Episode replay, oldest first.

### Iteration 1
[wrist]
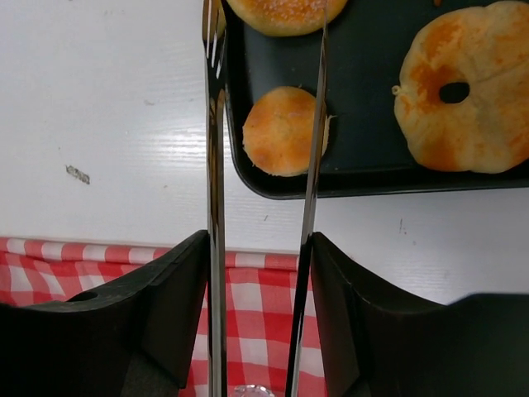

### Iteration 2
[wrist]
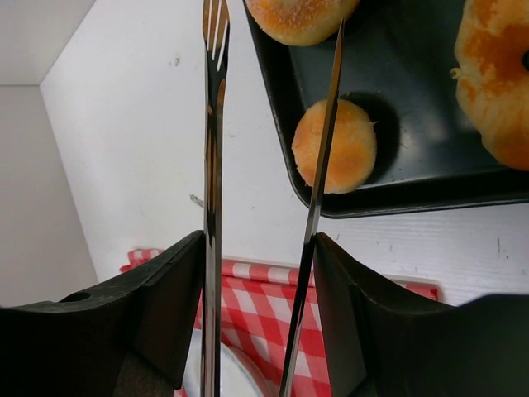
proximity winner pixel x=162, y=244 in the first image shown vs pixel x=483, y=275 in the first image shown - Pixel x=483, y=275 in the first image shown
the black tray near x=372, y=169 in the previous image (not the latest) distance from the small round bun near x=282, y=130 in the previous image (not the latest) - 83 millimeters
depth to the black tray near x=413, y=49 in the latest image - 205 millimeters
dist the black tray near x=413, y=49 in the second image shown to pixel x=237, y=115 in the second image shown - 175 millimeters
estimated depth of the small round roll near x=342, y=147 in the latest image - 214 millimeters
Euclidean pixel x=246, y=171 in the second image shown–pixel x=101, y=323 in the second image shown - 284 millimeters
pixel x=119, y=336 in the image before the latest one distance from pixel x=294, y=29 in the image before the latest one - 226 millimeters
